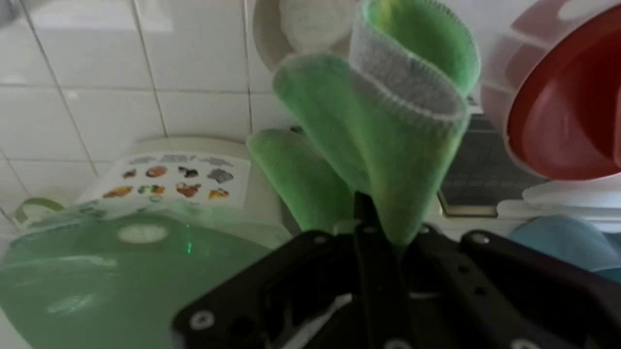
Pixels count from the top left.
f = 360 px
Q1. please estimate depth for the spot at (241,101)
A1. 0.441 m

Q2. distance from camera to the spot at (295,18)?
A2. 0.357 m

Q3. Compared with the spot at (130,298), is the spot at (530,254) closer to the camera? Return a boolean.
A3. True

